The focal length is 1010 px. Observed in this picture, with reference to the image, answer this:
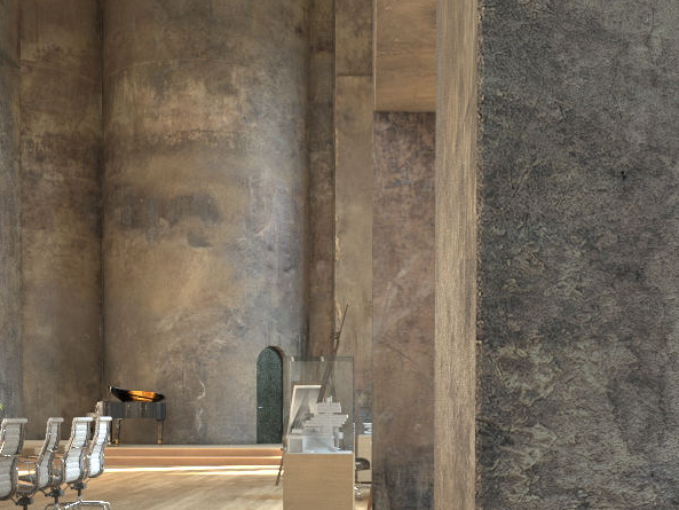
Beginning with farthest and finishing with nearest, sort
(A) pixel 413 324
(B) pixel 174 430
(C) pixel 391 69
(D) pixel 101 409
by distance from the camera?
(B) pixel 174 430 → (D) pixel 101 409 → (A) pixel 413 324 → (C) pixel 391 69

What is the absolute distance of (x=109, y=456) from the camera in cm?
2021

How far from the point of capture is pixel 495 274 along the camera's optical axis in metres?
1.71

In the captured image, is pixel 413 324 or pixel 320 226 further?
pixel 320 226

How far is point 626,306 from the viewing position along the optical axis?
66.8 inches

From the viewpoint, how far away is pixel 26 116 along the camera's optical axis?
79.1ft

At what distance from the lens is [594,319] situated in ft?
5.56

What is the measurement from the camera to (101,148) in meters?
25.5

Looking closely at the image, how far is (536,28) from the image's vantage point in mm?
1774

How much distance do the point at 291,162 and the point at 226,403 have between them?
19.6 feet

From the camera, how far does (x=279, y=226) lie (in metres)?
24.1

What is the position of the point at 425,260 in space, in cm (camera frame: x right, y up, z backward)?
(80, -6, -948)

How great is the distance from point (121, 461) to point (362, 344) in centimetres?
664

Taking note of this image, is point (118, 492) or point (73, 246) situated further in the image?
point (73, 246)

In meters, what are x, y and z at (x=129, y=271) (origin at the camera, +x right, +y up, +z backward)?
(-4.82, -0.40, -23.68)

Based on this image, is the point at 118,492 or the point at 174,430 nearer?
the point at 118,492

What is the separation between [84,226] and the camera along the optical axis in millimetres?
24650

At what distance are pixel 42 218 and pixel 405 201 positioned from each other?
53.0ft

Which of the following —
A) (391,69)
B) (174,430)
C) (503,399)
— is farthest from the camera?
(174,430)

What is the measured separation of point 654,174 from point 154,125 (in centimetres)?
2276

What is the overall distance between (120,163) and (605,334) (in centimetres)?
2336

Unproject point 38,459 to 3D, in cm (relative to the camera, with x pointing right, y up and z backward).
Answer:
(-246, -165, -814)

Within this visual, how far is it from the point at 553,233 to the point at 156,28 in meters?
23.4
